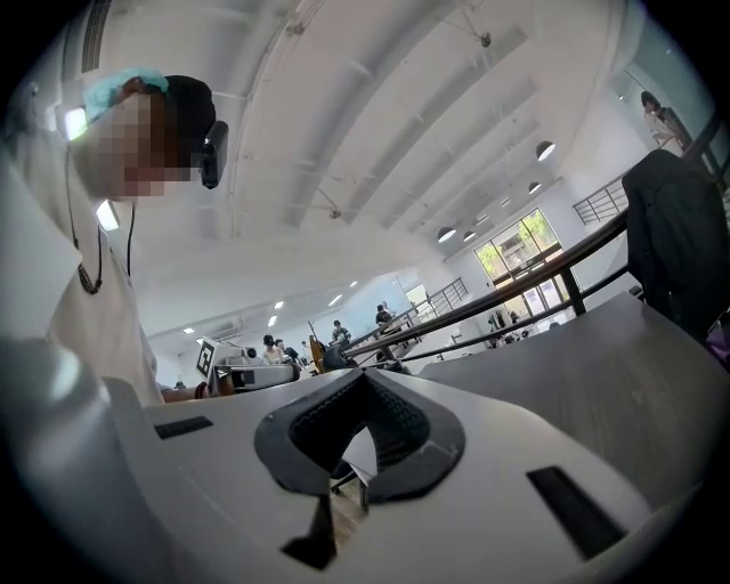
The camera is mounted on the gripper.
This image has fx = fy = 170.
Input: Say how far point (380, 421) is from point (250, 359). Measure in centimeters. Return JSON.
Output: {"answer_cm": 28.9}
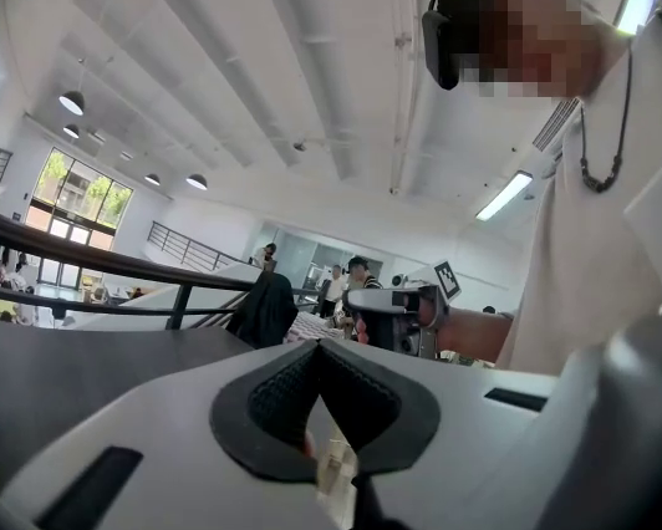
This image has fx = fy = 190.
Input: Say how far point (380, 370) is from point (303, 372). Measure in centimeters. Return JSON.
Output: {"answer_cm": 4.1}
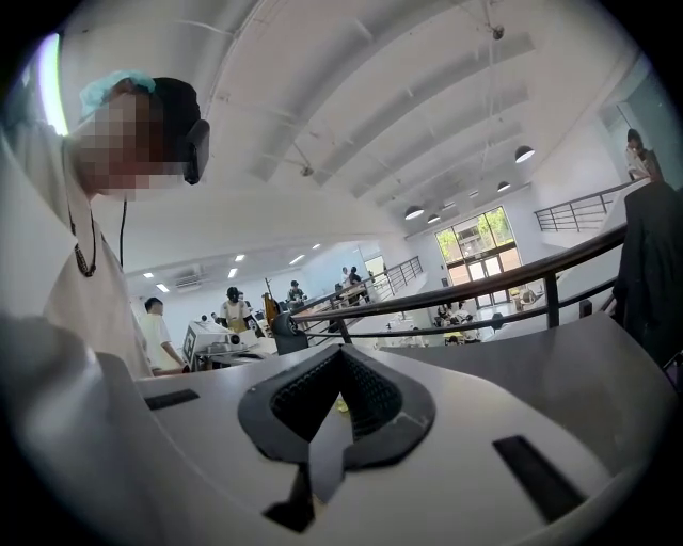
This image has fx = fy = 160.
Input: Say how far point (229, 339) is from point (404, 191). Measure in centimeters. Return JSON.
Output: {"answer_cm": 463.6}
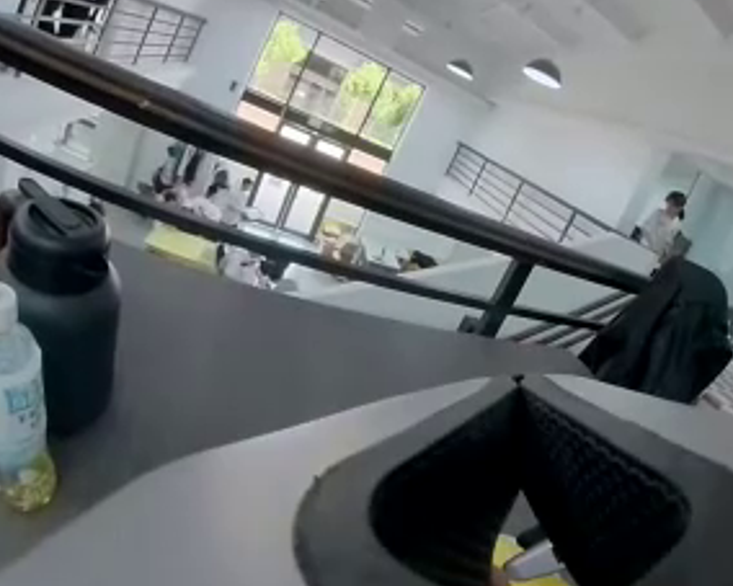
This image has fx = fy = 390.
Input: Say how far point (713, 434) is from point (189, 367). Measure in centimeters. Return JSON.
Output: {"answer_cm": 60.2}
